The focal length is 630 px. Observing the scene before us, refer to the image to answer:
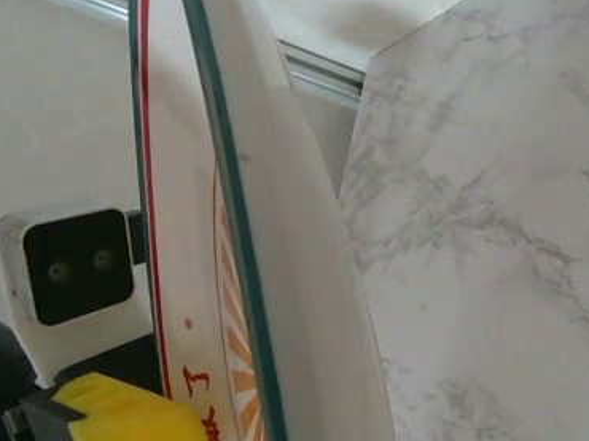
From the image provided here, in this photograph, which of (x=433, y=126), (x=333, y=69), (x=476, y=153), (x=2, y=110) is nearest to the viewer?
(x=476, y=153)

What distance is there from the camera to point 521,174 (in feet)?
1.350

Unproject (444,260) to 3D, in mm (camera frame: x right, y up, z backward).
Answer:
(117, -31, -475)

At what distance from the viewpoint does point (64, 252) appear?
25.4cm

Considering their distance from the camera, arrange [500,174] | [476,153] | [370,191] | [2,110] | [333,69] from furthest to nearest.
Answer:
[333,69]
[2,110]
[370,191]
[476,153]
[500,174]

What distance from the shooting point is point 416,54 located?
24.58 inches

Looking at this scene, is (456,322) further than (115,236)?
Yes

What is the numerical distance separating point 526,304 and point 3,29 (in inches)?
23.72

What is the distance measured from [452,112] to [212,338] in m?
0.380

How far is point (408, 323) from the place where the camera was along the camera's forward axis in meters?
0.503

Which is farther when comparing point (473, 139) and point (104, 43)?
point (104, 43)

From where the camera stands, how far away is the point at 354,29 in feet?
2.224

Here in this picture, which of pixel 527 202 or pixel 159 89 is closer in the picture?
pixel 159 89

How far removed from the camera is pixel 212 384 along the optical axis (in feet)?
0.677

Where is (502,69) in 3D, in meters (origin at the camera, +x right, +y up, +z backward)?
(0.158, 0.115, -0.467)

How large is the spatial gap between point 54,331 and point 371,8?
0.477 metres

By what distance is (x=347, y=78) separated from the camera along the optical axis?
0.798m

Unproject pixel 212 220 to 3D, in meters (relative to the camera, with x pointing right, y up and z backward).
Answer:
(-0.024, 0.000, -0.191)

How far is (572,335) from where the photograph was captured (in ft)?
1.079

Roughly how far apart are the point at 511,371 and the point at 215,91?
35.2 centimetres

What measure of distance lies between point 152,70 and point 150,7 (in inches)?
0.91

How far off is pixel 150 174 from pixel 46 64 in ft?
1.862

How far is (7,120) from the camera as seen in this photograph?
0.696 m
